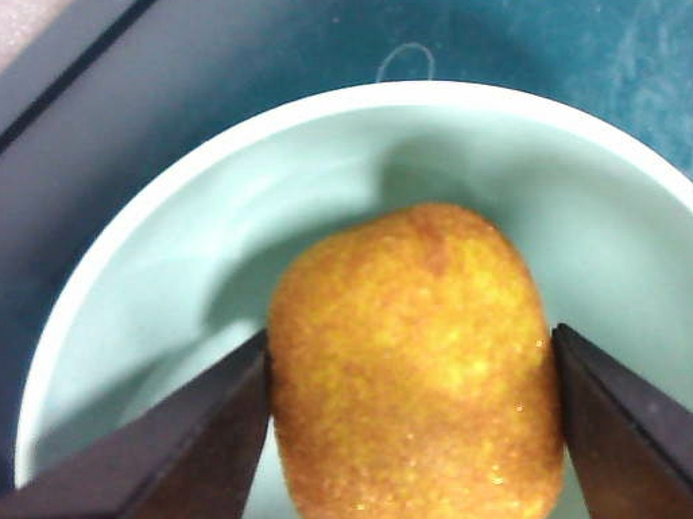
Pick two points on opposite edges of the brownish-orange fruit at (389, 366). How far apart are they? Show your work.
True size ≈ 5.1 cm
Opposite edges: (272, 373), (552, 357)
Size in the image = √((552 - 272)² + (373 - 357)²) = 280 px
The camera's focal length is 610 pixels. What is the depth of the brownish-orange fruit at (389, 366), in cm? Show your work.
Depth = focal length × true size / size in the image = 610 × 5.1 / 280 = 11.1 cm
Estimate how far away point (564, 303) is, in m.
0.13
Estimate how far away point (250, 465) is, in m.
0.11
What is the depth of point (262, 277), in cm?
13.6
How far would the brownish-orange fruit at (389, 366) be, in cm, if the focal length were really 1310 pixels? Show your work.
Depth = focal length × true size / size in the image = 1310 × 5.1 / 280 = 23.9 cm
